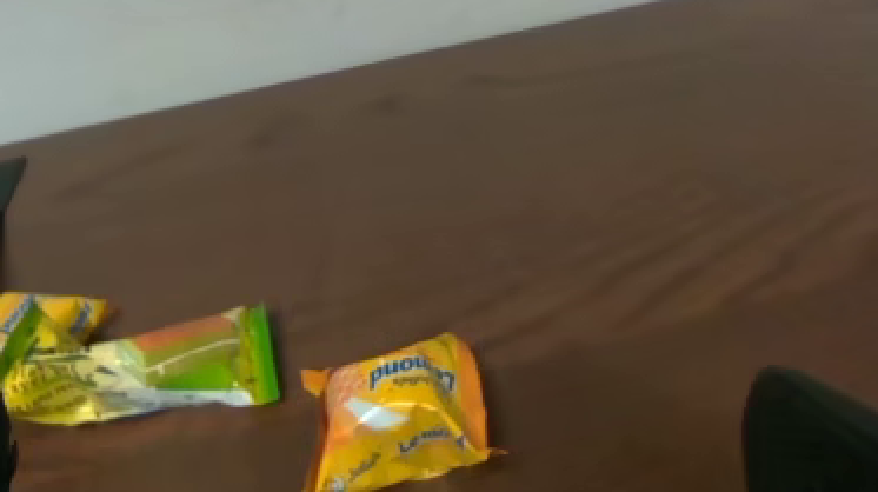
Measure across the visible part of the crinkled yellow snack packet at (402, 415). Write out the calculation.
True size ~ 6.0 cm
Opposite edges: (323, 437), (480, 395)
Size in pixels = sqrt((480 - 323)**2 + (437 - 395)**2) = 163 px
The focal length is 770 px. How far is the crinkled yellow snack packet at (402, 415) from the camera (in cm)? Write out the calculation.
Depth = focal length * true size / size in pixels = 770 * 6.0 / 163 = 28.3 cm
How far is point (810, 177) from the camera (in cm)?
40.3
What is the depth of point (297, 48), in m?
0.618
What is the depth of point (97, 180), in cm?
52.5
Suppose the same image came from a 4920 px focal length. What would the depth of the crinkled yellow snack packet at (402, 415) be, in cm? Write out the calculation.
Depth = focal length * true size / size in pixels = 4920 * 6.0 / 163 = 181.1 cm
